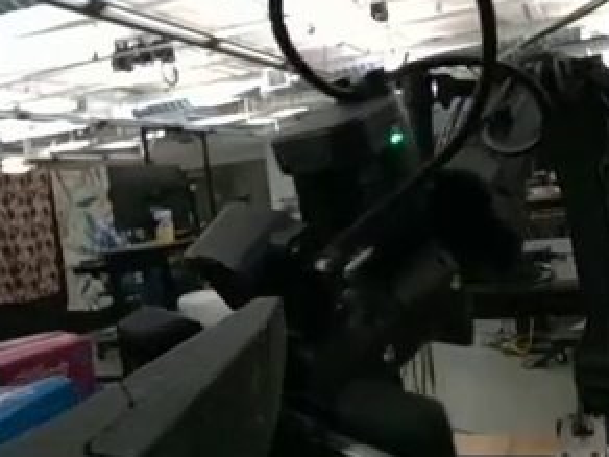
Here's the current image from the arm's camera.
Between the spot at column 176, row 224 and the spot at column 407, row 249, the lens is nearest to the spot at column 407, row 249.
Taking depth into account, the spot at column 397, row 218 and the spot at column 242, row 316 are 8.9 in apart.
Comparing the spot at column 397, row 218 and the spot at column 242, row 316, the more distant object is the spot at column 397, row 218.
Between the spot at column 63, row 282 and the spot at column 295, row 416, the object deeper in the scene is the spot at column 63, row 282.
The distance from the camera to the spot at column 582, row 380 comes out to 24.2 in.
